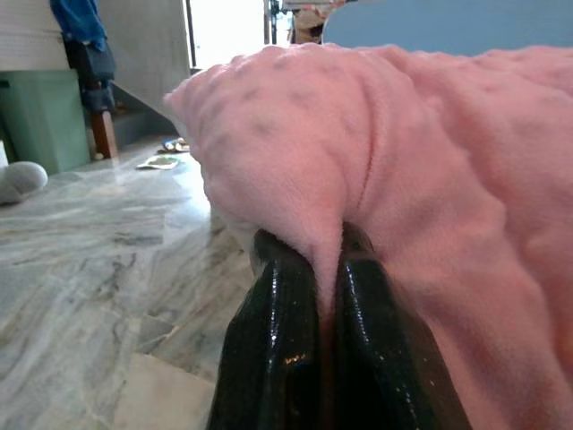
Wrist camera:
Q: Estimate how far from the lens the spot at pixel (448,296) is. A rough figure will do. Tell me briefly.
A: Somewhere near 9 cm.
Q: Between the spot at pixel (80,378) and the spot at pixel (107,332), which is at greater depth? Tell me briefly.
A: The spot at pixel (107,332) is farther.
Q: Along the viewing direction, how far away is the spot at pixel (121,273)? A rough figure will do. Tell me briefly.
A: The camera is 107 cm from the spot at pixel (121,273).
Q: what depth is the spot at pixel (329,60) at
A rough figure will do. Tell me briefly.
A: Approximately 13 cm.
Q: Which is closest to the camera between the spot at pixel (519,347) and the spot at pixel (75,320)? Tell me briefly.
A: The spot at pixel (519,347) is closest.
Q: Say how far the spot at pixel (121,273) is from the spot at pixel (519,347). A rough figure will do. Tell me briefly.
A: Roughly 114 cm.
